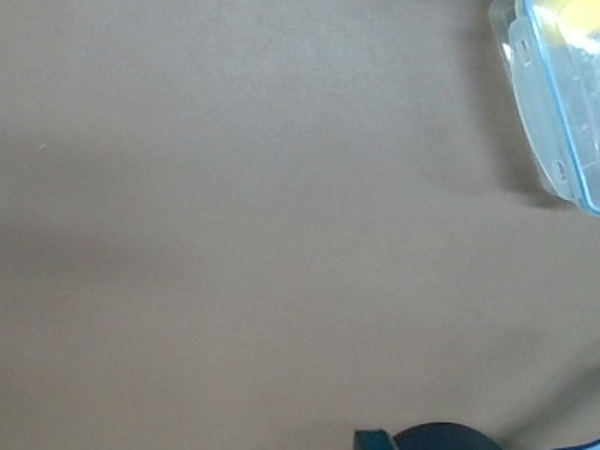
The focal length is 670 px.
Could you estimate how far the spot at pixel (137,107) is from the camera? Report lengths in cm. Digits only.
55.7
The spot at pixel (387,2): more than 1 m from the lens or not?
No
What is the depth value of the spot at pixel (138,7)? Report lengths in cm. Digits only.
53.9
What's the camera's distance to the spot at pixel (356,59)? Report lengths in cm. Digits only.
58.3
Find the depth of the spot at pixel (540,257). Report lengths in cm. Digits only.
65.9
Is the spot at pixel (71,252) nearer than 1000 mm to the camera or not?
Yes
